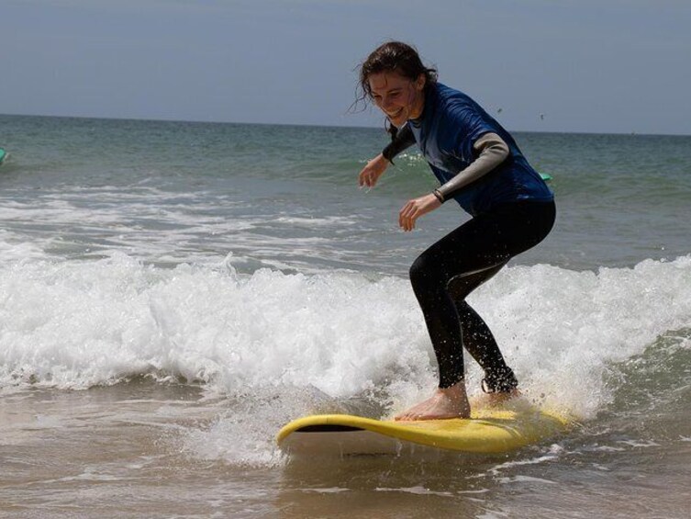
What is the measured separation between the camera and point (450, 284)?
14.9ft

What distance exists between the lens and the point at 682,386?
596 centimetres

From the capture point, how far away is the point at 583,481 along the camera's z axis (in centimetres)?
416

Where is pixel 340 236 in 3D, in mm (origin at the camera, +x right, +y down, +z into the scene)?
(-55, -276, 12055)

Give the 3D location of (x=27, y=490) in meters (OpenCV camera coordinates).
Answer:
(-1.23, 0.89, 3.88)

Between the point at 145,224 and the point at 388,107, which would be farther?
the point at 145,224

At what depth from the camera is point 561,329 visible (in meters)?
6.91

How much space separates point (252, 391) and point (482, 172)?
7.84 feet

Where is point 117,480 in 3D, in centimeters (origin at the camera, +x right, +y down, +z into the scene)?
(-92, 89, 405)

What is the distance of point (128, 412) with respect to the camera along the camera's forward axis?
17.3ft

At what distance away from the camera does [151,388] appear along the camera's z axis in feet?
19.4

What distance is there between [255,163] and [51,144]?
12650 millimetres

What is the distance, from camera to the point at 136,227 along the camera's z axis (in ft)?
40.9

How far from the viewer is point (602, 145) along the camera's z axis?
54975 mm

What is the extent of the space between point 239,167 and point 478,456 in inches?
853

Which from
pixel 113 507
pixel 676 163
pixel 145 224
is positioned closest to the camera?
pixel 113 507

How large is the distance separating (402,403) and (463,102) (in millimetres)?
1882

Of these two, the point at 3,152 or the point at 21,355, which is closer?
the point at 21,355

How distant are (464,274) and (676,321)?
368 centimetres

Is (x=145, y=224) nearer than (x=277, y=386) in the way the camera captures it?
No

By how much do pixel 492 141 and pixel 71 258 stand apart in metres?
6.44

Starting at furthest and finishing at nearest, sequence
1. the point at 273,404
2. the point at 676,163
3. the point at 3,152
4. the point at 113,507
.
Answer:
the point at 676,163, the point at 3,152, the point at 273,404, the point at 113,507

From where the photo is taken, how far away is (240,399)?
226 inches
